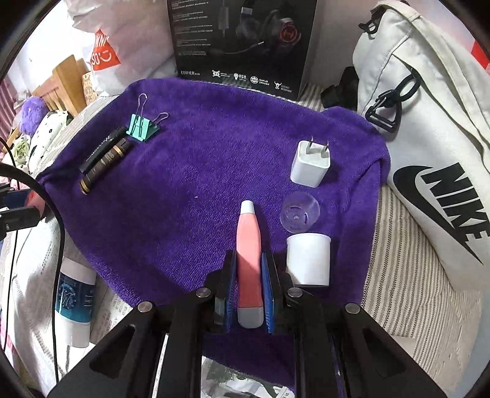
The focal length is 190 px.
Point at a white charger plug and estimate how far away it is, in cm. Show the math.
Position in the image: (311, 164)
Edges: (293, 159), (328, 170)
Apparent size = sqrt((328 - 293)^2 + (170 - 159)^2) = 37 px
Actual size ≈ 2.8 cm
Depth = focal length * actual size / apparent size = 190 * 2.8 / 37 = 14.4 cm
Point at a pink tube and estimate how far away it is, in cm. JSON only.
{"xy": [249, 245], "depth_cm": 12.3}
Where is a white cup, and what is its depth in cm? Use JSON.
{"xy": [308, 259], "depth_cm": 10.2}
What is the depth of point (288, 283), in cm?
8.8
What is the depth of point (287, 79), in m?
0.203
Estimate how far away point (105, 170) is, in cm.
15.9
